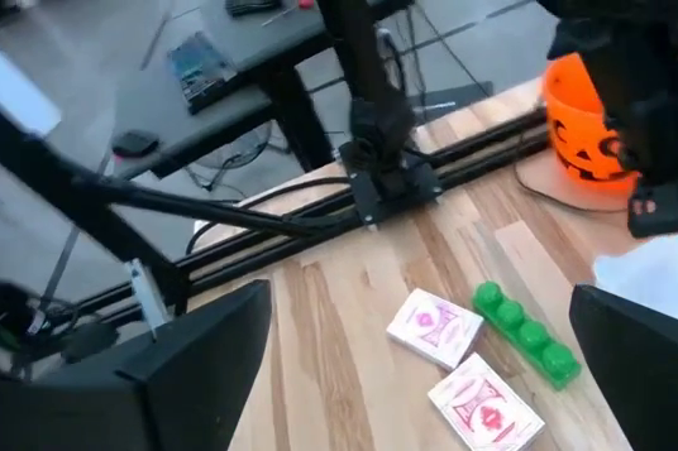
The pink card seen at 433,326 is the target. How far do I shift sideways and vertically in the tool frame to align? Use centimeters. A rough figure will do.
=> right by 4 centimeters, then down by 21 centimeters
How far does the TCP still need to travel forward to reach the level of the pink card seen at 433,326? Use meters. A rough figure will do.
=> 0.30 meters
